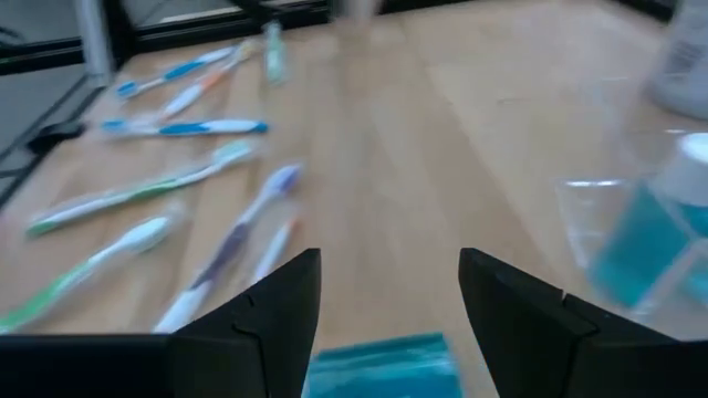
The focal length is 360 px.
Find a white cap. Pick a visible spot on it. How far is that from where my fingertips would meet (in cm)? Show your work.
Where the fingertips would meet: pixel (390, 261), depth ≈ 10.9 cm
White cap: pixel (682, 178), depth ≈ 13.9 cm
Forward = object depth - fingertip depth = 13.9 - 10.9 = 3.0 cm
Right of the fingertips ≈ 11.8 cm
Down from the fingertips ≈ -2.7 cm
Straight-line distance = sqrt(forward^2 + right^2 + down^2) = sqrt(3.0^2 + 11.8^2 + (-2.7)^2) = 12.5 cm
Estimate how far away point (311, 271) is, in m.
0.089
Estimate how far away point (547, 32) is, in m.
0.457
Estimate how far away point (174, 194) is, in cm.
30.3
